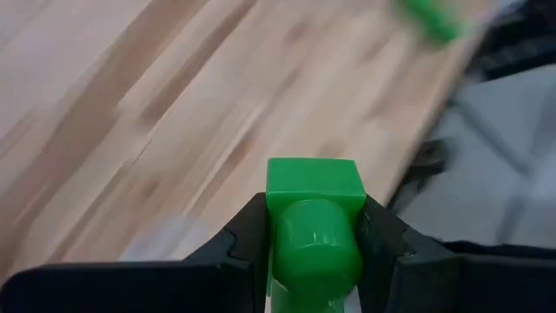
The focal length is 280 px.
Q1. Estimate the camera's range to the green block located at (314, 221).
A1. It's roughly 8.3 cm from the lens.

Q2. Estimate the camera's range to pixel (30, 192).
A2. It's roughly 27.9 cm from the lens.

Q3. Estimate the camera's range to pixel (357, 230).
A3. It's roughly 8.8 cm from the lens.

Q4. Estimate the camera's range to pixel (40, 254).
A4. It's roughly 28.0 cm from the lens.

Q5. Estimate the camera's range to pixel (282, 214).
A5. It's roughly 9.0 cm from the lens.

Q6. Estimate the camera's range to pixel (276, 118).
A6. It's roughly 37.5 cm from the lens.

